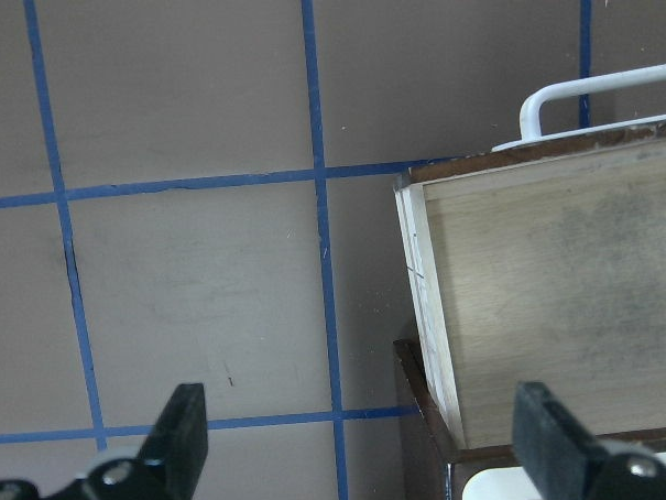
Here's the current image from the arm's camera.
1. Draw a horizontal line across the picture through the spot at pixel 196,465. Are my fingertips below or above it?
above
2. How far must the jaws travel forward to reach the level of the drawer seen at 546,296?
20.5 cm
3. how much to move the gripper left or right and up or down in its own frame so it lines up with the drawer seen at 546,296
right: 14.2 cm / down: 2.7 cm
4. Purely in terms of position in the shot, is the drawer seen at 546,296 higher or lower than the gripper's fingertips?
higher
